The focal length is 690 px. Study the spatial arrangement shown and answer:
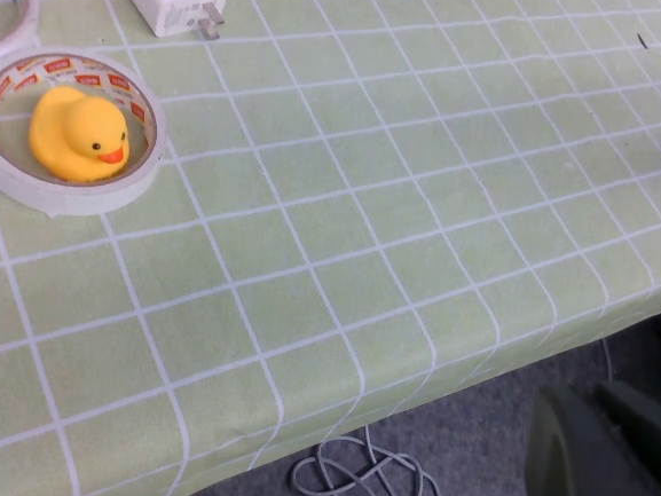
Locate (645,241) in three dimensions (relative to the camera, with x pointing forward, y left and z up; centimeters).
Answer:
(48.7, -21.8, 0.5)

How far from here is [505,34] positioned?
1.796ft

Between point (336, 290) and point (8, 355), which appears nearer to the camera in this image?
point (8, 355)

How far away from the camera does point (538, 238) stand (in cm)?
44.9

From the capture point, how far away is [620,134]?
1.764 ft

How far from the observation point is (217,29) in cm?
43.3

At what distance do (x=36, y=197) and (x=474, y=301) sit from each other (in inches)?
9.50

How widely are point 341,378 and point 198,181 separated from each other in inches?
5.11

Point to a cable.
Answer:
(367, 483)

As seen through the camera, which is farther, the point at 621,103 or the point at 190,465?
the point at 621,103

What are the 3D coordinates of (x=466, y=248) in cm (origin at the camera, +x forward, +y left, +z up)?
(42.2, -8.3, 0.0)

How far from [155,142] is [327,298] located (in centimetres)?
12.0

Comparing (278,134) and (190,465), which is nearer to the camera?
(190,465)

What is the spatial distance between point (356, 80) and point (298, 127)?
0.07 m

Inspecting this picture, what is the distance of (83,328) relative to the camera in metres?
0.31

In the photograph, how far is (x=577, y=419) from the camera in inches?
3.78

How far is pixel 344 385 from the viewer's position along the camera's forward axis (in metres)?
0.35

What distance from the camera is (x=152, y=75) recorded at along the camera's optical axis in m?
0.40
